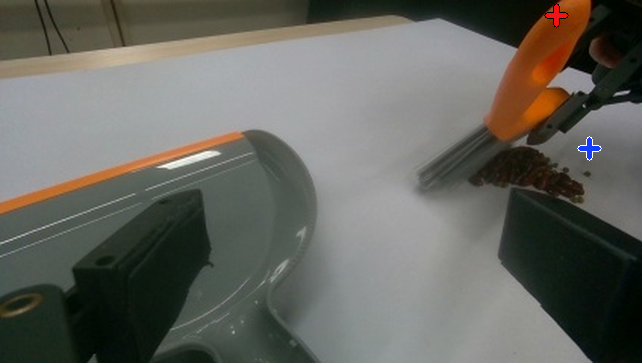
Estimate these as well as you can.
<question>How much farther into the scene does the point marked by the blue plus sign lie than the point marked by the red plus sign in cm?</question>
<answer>19</answer>
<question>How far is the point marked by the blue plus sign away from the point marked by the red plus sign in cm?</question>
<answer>26</answer>
